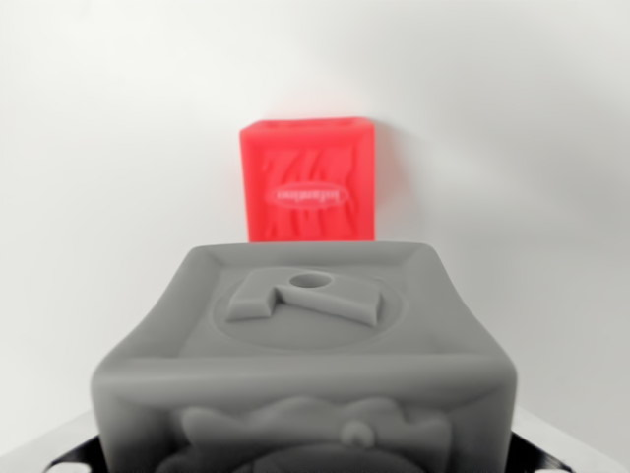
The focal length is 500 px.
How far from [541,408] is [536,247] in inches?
3.94

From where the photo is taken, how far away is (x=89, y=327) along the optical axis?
28.3cm

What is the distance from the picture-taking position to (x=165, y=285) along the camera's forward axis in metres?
0.275

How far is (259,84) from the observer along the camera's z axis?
24.5cm

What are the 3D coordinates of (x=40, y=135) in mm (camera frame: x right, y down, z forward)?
(-142, -52, 252)

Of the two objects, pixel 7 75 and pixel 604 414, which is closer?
pixel 7 75

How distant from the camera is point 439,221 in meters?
0.264

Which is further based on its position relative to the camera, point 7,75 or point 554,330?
point 554,330

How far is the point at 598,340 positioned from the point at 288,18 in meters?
0.240

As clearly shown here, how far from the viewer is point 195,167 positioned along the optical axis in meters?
0.257

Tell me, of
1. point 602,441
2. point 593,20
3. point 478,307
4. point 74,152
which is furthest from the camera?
point 602,441

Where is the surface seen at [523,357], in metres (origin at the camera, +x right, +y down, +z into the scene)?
(0.114, 0.068, 0.286)

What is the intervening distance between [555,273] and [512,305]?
0.029m

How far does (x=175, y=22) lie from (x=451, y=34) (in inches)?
5.14

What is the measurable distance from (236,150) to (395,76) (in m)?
0.087

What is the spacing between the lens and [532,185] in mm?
258

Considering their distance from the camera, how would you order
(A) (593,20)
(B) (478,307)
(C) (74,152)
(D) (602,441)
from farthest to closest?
(D) (602,441)
(B) (478,307)
(C) (74,152)
(A) (593,20)

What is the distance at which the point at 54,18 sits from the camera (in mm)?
237

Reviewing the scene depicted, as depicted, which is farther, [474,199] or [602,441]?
[602,441]

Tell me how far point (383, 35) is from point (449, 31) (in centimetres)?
3.1

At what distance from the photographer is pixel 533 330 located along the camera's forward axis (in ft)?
0.923

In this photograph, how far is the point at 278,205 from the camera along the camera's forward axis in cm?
21.1

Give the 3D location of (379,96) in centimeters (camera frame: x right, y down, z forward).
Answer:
(2.8, -7.0, 24.6)
